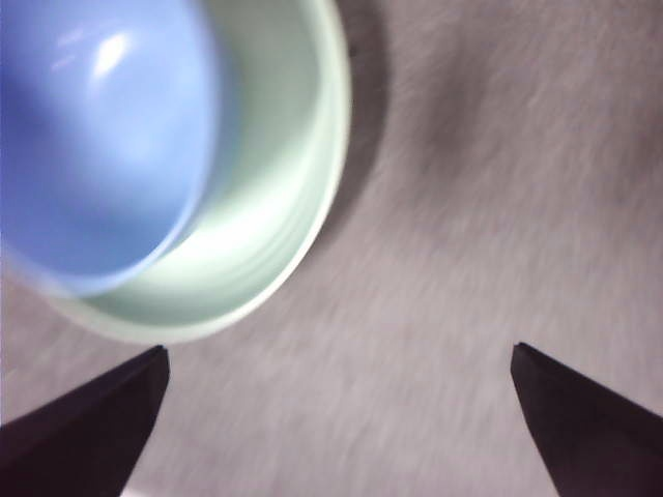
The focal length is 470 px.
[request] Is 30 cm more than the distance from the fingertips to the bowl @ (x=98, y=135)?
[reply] yes
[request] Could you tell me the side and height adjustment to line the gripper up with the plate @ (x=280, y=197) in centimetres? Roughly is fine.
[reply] left: 3; up: 1
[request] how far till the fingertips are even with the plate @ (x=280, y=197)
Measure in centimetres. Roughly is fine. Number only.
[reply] 11
